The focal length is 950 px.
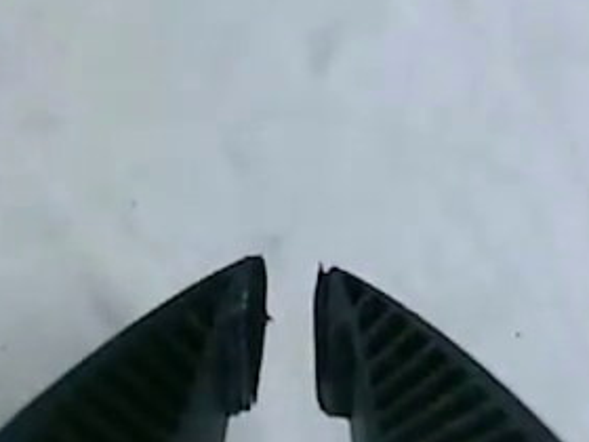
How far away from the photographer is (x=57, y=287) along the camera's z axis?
188 millimetres

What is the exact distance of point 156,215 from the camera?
19.2 cm

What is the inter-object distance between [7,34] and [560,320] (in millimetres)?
133

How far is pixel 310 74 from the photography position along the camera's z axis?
20.2 centimetres

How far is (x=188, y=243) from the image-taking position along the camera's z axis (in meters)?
0.189

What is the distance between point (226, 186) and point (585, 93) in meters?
0.078

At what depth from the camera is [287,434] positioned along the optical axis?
173 mm

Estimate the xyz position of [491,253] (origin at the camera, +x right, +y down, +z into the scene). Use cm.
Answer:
(3.8, 0.6, 18.5)

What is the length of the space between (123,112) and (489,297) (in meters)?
0.084

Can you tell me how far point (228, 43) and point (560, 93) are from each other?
2.81 inches

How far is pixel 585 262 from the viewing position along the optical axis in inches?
7.24

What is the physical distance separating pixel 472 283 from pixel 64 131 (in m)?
0.089

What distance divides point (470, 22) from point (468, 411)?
4.65 inches

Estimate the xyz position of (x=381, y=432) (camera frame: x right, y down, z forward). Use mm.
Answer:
(10, 23, 107)

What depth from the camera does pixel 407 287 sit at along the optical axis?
0.183m

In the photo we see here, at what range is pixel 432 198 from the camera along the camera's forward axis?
0.190 m

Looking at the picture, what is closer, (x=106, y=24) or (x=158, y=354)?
(x=158, y=354)

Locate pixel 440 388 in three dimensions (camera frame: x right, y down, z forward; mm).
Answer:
(17, 20, 112)

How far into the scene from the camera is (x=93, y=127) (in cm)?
19.9
